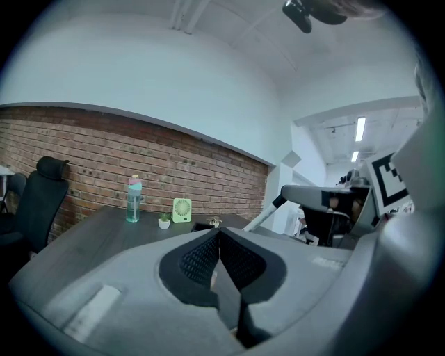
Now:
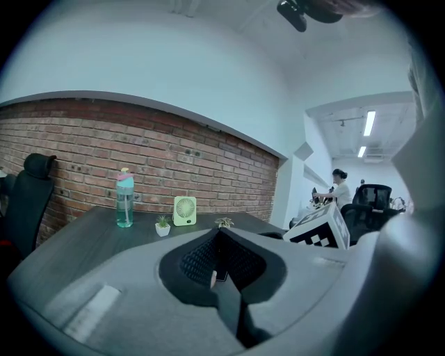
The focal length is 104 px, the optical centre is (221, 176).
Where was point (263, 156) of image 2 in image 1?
[252, 164]
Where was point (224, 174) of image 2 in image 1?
[216, 181]
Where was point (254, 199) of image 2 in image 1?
[244, 202]
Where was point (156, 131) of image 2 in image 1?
[159, 143]
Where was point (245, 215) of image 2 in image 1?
[236, 216]
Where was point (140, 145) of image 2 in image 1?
[145, 155]
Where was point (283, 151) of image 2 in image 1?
[271, 160]
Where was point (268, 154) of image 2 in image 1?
[257, 162]
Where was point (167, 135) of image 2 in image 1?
[168, 147]
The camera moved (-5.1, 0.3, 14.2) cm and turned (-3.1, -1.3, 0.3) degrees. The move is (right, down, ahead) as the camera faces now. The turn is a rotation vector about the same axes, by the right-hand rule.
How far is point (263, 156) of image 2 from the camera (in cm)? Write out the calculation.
Same point in image 1: (252, 164)
Lens distortion: small
Corrected for the turn = (252, 164) rotated by (3.1, 1.3, -0.3) degrees = (255, 158)
Disparity in x = 255 − 263 = -8 px, too small to triangulate
Depth by eye ≈ 112.2 cm
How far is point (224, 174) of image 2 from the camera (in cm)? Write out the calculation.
Same point in image 1: (216, 181)
Lens distortion: small
Corrected for the turn = (216, 181) rotated by (3.1, 1.3, -0.3) degrees = (218, 175)
Disparity in x = 218 − 224 = -6 px, too small to triangulate
Depth by eye ≈ 88.6 cm
